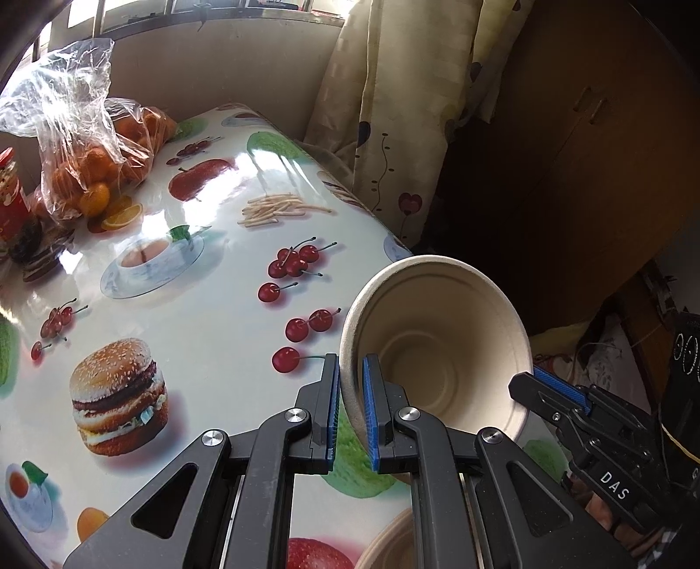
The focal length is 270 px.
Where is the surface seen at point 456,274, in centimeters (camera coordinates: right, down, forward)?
(6.8, -1.2, 16.0)

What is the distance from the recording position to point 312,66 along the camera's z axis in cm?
42.7

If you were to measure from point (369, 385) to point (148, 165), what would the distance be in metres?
0.343

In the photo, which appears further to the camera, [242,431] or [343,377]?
[242,431]

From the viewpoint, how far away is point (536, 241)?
0.647m

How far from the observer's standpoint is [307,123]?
0.556m

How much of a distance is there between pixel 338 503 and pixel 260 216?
254mm

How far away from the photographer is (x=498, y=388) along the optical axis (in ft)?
0.494

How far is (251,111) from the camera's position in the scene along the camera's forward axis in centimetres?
37.5

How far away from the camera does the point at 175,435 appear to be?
0.133 metres

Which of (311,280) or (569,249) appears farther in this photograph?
(569,249)

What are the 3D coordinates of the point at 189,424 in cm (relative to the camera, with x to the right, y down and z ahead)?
(-10.5, 8.6, 14.0)

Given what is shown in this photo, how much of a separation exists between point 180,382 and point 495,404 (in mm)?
212

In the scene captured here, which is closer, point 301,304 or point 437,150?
point 301,304

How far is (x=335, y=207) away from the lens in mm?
273

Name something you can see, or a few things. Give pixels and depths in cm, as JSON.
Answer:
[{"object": "glossy food-printed tablecloth", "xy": [210, 307], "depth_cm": 19.0}, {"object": "curtain", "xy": [394, 110], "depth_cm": 33.6}]

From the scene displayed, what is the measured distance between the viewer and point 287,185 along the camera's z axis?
0.278 m

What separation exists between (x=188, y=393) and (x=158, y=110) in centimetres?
37.4
